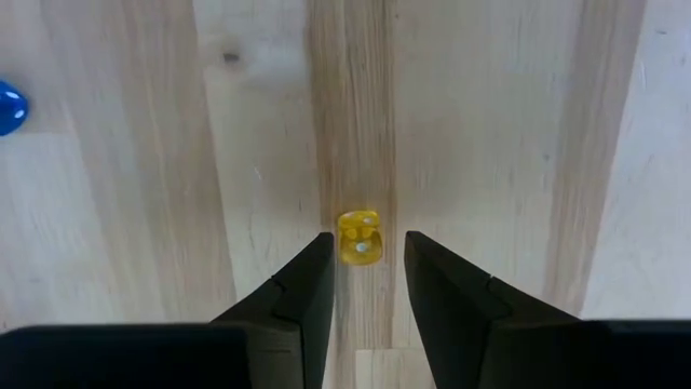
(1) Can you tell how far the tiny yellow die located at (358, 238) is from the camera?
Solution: 0.12 meters
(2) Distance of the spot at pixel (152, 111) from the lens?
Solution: 0.11 meters
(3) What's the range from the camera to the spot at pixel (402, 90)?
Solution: 0.11 meters
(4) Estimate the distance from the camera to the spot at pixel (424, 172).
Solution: 0.12 meters
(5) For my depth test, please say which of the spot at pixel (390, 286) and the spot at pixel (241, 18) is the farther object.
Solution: the spot at pixel (390, 286)
